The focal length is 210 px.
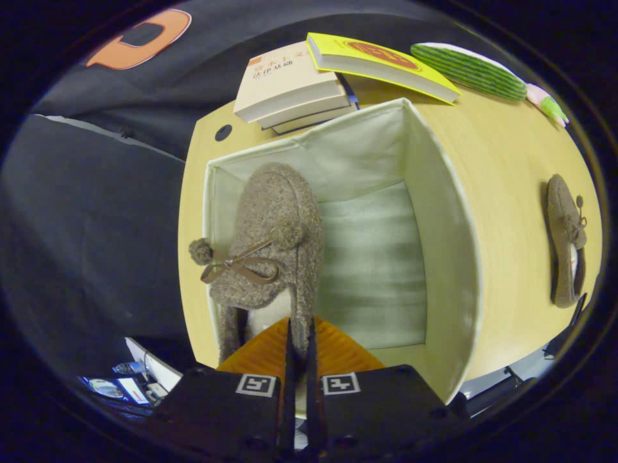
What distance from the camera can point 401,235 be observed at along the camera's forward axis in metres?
0.258

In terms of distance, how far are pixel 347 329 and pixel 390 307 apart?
0.069 m

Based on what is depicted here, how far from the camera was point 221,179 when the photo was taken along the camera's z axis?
0.611ft

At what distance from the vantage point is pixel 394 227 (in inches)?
10.36

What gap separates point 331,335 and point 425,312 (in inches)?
7.34

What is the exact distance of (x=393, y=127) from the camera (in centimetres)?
14.7

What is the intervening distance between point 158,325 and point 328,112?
3.622 feet

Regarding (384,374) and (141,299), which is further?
(141,299)

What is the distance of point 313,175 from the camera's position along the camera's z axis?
214mm

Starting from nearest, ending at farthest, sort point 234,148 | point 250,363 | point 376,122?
point 250,363 < point 376,122 < point 234,148

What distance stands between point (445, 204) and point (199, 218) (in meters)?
0.441

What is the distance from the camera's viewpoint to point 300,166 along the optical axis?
195 mm

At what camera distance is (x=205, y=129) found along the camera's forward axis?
51.3 centimetres

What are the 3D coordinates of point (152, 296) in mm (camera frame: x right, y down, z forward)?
(-677, 320, 692)

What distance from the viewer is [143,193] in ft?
2.046

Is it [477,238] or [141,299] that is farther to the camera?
[141,299]

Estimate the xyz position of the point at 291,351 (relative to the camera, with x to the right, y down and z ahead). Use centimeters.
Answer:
(-0.8, 7.0, 9.1)

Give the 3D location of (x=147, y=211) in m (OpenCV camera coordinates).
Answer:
(-0.633, -0.101, 0.654)

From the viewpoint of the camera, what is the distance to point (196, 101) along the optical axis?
0.490 metres

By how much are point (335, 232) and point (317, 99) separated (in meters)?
0.236

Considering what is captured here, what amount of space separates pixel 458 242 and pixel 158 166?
939 mm

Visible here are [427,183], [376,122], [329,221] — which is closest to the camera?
[376,122]

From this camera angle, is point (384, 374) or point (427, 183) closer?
point (384, 374)
